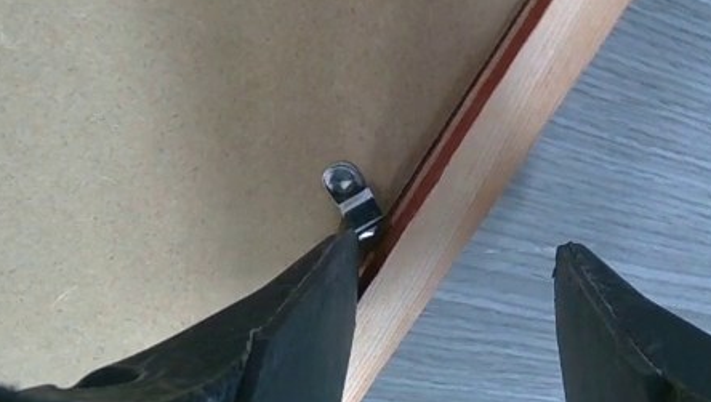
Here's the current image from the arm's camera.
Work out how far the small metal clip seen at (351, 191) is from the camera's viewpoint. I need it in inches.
Maybe 6.3 inches.
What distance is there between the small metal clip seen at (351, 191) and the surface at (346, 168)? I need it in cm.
I'd say 0.6 centimetres.
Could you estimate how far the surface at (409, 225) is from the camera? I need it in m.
0.158 metres.
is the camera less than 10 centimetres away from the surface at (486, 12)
no
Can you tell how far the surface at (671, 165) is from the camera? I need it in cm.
Its depth is about 16.8 centimetres.
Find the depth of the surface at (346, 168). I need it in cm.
Somewhere near 15.6 centimetres.
